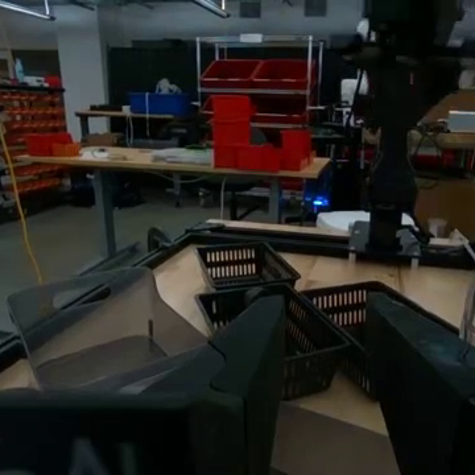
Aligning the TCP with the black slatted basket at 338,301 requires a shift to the right.
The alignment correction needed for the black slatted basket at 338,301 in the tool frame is 4.0 cm right and 17.9 cm down.
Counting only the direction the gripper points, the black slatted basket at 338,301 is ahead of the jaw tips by 34.5 cm.
